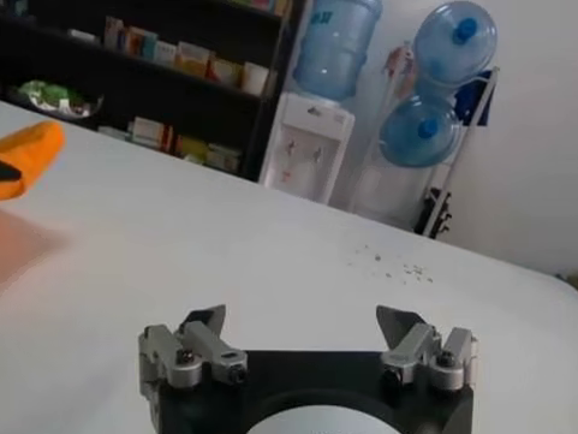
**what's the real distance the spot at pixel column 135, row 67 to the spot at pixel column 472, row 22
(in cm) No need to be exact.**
~147 cm

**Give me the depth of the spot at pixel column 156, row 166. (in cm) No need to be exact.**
Somewhere near 60 cm.

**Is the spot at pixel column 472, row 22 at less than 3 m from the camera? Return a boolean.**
True

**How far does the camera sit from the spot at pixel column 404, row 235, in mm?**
Approximately 635 mm.

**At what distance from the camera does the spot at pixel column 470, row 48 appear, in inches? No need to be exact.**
Depth: 52 in.

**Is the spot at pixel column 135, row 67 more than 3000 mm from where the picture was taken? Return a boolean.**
False

